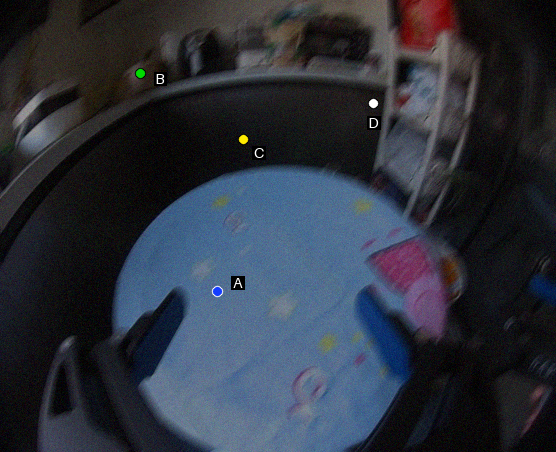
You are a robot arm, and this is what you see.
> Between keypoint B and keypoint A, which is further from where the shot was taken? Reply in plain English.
keypoint B
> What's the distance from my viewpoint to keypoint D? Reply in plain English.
91.5 cm from the camera.
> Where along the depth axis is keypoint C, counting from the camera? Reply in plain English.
It's about 102.3 cm away.
